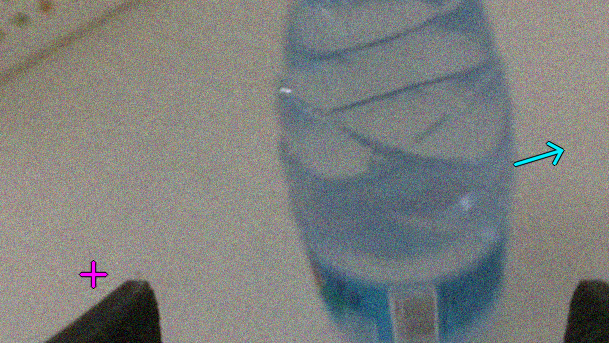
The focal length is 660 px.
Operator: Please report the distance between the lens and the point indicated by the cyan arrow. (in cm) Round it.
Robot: 29 centimeters
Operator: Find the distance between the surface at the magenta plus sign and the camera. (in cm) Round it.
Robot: 28 centimeters
